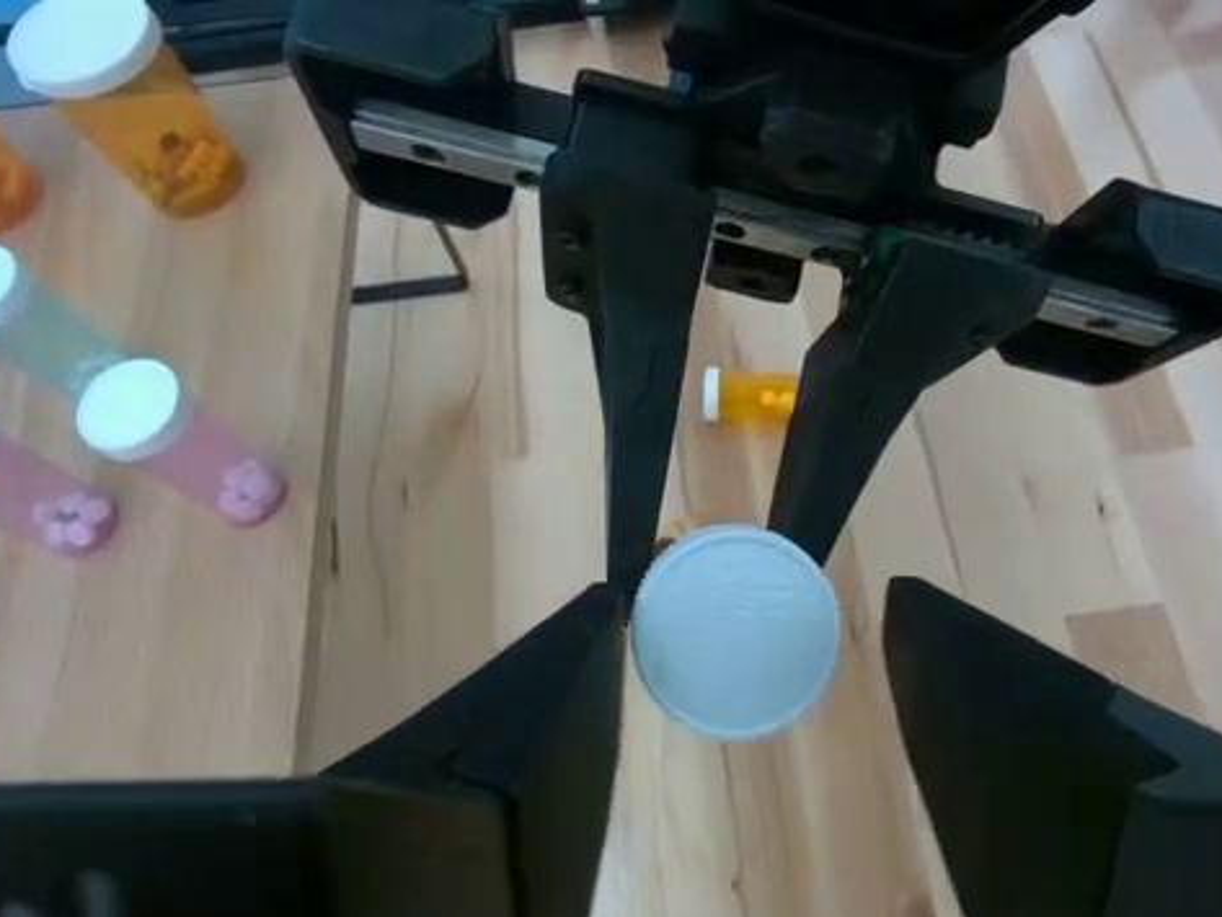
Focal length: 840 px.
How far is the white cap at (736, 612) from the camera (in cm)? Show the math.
Actual size ≈ 2.5 cm
Edge pixels: (736, 525), (736, 740)
Size in pixels = 740 - 525 = 215 px
Depth = focal length × actual size / size in pixels = 840 × 2.5 / 215 = 9.8 cm
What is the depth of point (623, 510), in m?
0.144
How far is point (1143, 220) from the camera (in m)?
0.151
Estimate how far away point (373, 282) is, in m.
0.482
